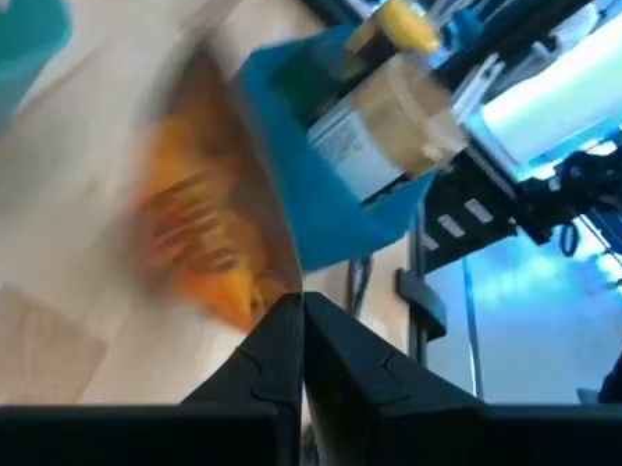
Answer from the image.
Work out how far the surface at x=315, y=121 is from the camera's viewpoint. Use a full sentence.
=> From the viewpoint of this photo, the surface at x=315, y=121 is 0.256 m away.
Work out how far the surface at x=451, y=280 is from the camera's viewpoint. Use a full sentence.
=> From the viewpoint of this photo, the surface at x=451, y=280 is 2.355 m away.
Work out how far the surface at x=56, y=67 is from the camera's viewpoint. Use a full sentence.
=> From the viewpoint of this photo, the surface at x=56, y=67 is 0.220 m away.
